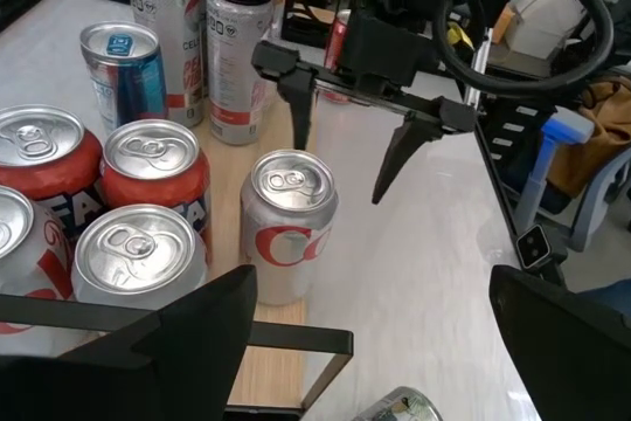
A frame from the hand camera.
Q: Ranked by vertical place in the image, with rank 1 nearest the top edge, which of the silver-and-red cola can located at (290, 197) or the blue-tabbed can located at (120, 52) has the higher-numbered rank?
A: the silver-and-red cola can
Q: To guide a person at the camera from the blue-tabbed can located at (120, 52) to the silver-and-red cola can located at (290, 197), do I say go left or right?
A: right
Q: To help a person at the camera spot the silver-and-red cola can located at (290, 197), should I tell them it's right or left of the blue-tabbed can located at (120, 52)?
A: right
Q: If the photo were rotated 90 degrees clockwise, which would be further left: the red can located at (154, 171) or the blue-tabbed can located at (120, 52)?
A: the red can
